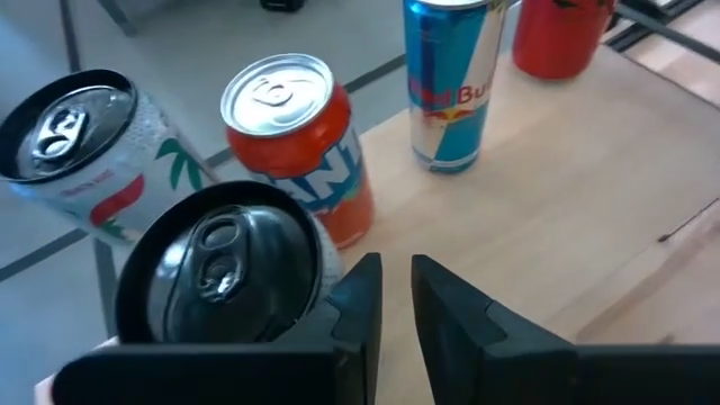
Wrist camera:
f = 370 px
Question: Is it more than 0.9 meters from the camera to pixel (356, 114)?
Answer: Yes

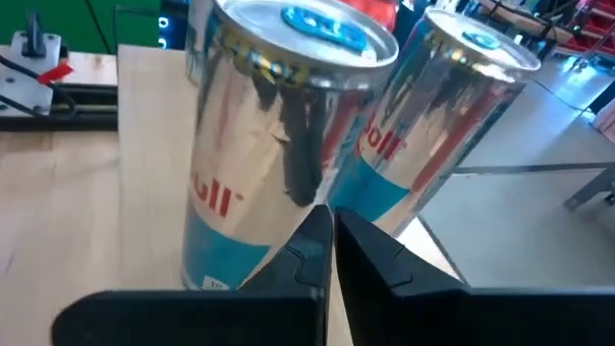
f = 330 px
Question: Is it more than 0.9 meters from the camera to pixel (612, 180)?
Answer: Yes

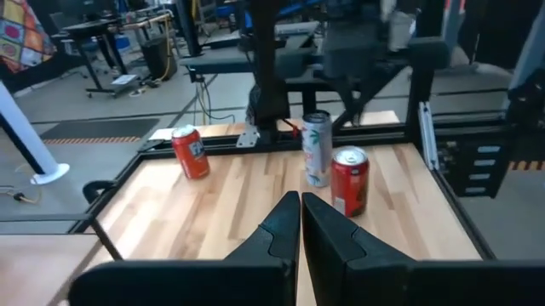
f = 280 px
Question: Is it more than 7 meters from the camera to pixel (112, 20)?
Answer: No

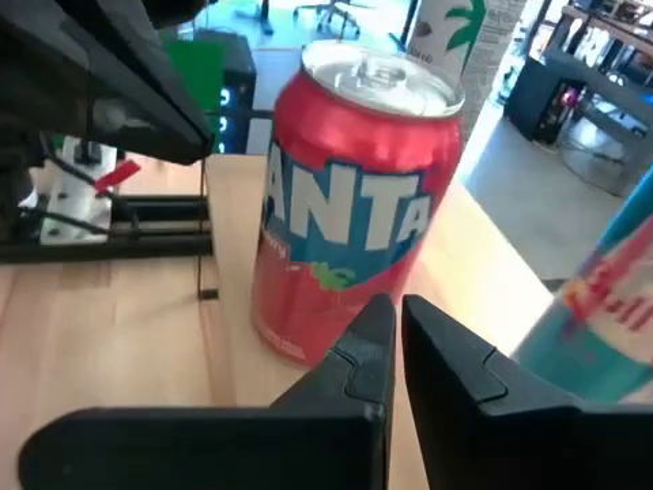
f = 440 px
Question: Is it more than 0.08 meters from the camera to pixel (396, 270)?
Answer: Yes

